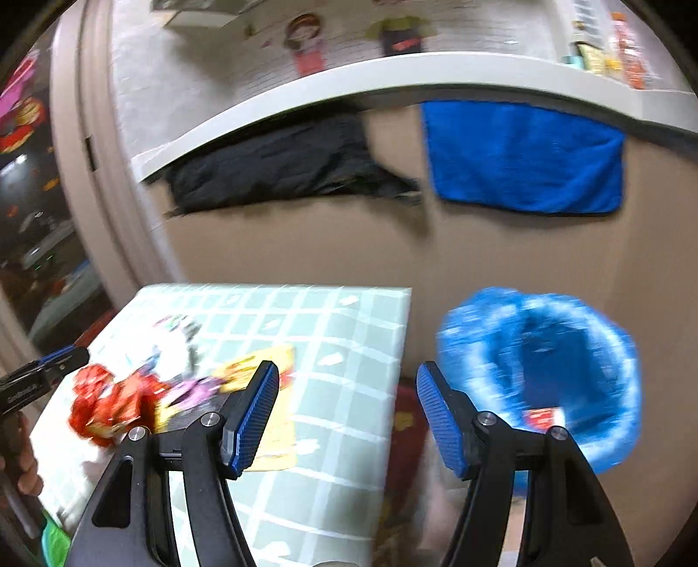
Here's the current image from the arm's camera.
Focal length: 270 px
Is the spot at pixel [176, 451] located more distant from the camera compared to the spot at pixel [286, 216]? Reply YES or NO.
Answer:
NO.
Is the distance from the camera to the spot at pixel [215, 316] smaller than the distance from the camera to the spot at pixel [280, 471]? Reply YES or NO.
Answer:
NO.
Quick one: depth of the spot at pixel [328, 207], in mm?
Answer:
Roughly 509 millimeters.
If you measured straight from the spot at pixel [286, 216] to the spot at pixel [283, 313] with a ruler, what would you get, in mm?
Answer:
Roughly 295 millimeters.
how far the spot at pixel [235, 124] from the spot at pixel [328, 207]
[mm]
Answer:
Roughly 278 millimeters.
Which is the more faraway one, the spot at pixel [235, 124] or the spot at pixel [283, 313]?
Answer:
The spot at pixel [235, 124].
